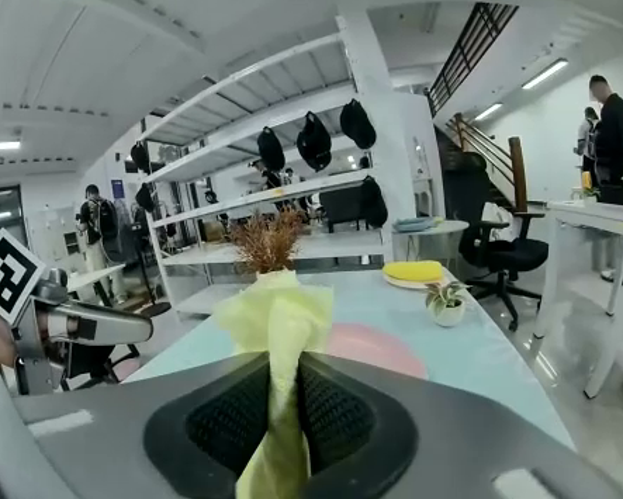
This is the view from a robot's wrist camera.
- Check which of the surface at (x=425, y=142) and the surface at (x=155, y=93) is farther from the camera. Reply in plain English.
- My answer is the surface at (x=425, y=142).
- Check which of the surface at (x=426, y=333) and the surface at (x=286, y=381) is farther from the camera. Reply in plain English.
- My answer is the surface at (x=426, y=333).
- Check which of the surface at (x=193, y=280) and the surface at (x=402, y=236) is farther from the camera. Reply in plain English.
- My answer is the surface at (x=193, y=280).
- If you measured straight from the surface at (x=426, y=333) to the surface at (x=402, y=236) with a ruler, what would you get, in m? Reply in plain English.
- Approximately 1.02 m.
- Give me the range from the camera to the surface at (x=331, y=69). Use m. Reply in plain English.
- Looks like 1.26 m.
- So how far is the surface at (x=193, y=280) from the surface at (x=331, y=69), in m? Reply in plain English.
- Close to 2.61 m.
